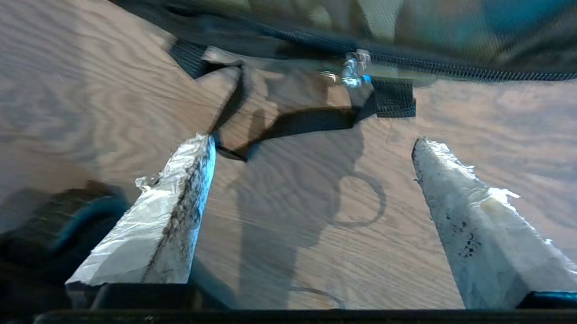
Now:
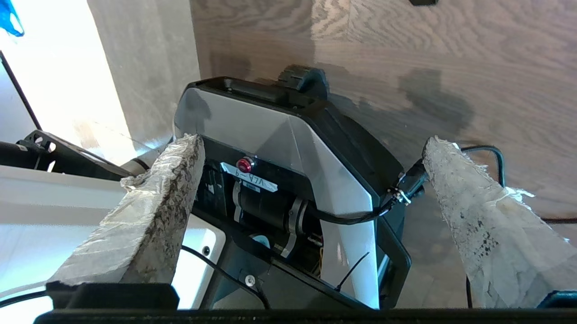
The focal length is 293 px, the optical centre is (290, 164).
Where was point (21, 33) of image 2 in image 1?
out of view
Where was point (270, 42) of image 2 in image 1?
[40, 167]
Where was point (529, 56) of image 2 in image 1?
[354, 225]
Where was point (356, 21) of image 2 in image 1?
[156, 161]
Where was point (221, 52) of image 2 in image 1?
out of view
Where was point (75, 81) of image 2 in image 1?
out of view
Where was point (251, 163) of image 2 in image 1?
out of view
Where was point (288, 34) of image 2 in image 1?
[65, 161]
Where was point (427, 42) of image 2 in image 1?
[246, 197]
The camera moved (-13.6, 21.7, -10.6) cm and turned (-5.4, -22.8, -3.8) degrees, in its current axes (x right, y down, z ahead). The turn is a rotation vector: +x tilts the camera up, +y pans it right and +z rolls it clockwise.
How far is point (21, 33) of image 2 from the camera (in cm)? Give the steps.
In image 1: out of view, so can't triangulate
Depth by eye ≈ 144.3 cm
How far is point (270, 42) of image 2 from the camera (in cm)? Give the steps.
In image 1: (40, 167)
Lens distortion: small
Corrected for the turn = (40, 167) rotated by (5.4, 22.8, 3.8) degrees = (197, 131)
Disparity in y = 131 − 42 = 89 px
Pixels from centre = 131 − 164 = -33 px
Depth = (focal length × move down − pixels from centre × move ahead) / disparity = (293 × 21.7 − (-33) × (-10.6)) / 89 = (6358.1 − 349.8) / 89 = 6008.3 / 89 = 67.5 cm
